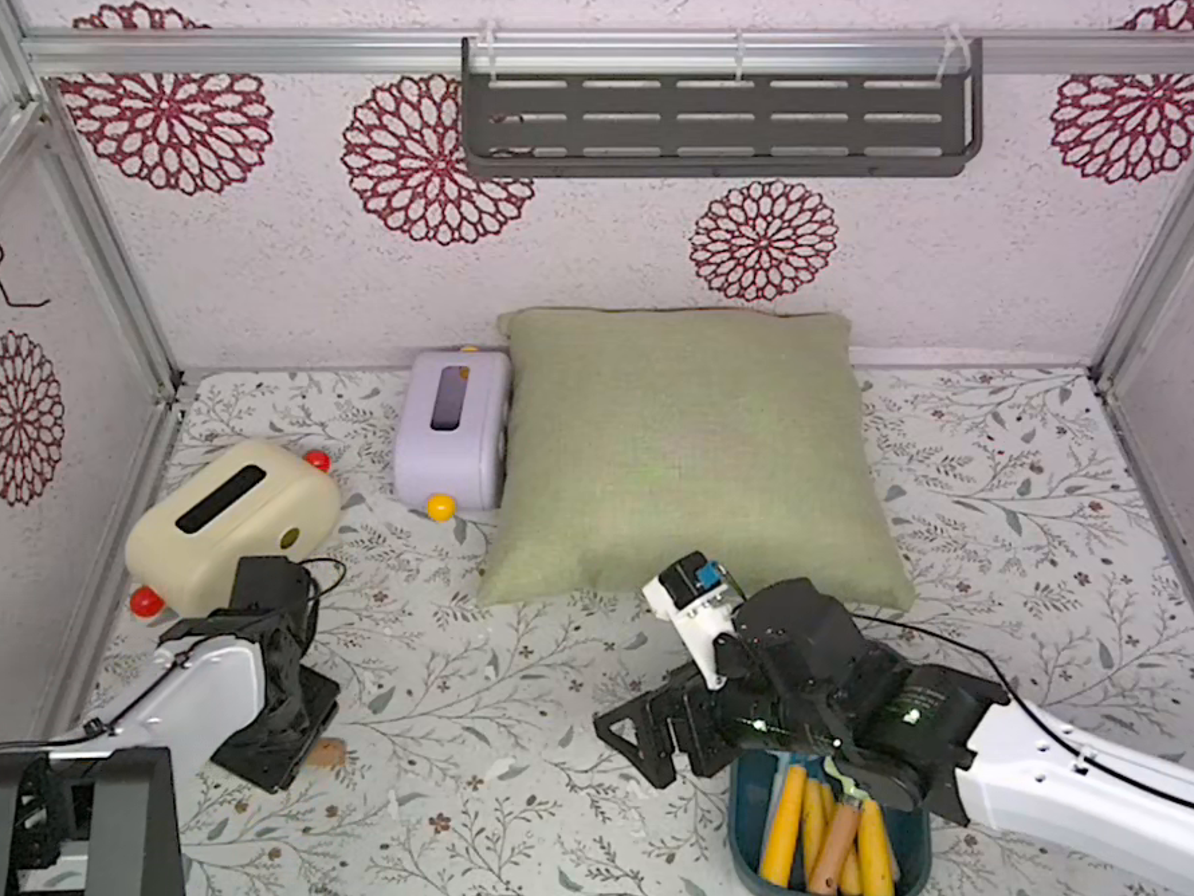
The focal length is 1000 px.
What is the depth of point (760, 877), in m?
0.81
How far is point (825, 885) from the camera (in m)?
0.80
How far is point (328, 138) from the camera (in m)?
1.04
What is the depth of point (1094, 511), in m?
1.11
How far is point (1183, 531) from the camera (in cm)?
114.8
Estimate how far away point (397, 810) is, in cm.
89.6
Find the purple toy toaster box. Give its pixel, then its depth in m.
(456, 413), 1.067 m
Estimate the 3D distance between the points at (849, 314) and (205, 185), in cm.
76.1
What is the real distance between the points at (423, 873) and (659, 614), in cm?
33.7
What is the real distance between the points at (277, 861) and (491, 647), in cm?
27.3
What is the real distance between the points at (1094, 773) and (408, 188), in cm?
86.9
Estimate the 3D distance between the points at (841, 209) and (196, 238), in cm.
72.7
